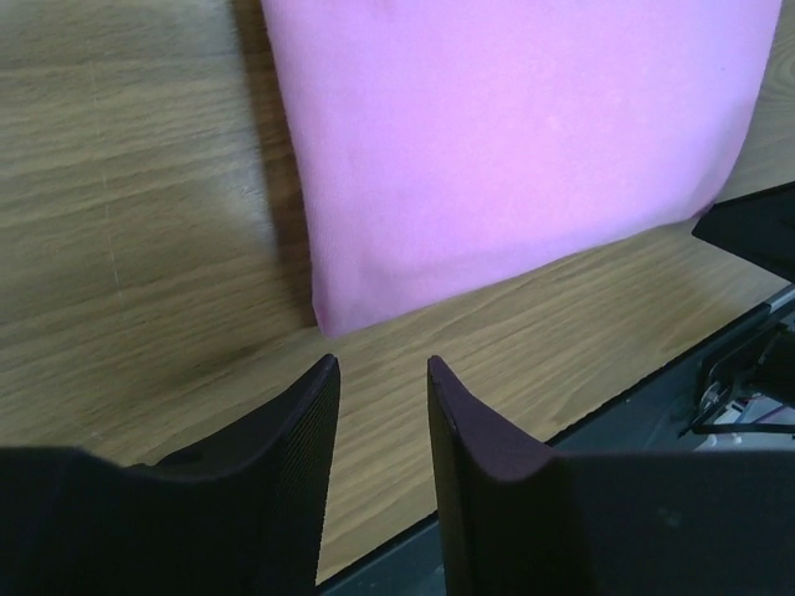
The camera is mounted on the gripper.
Tell me the sideways offset of the pink cloth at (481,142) relative to the end effector. In centimetres, please.
=> right: 3.2 cm
Distance of the pink cloth from the lens, in centimetres?
=> ~15.5 cm
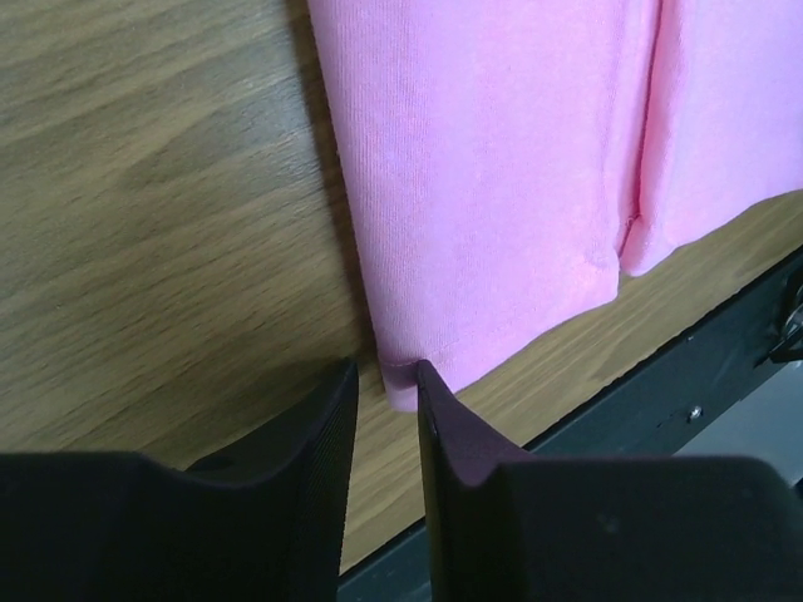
Tell me the sideways offset of the pink cloth at (489,118) relative to the end effector. In centimetres, please.
=> right: 2.8 cm
Distance of the pink cloth at (489,118) from the lens, in centimetres?
=> ~12.6 cm
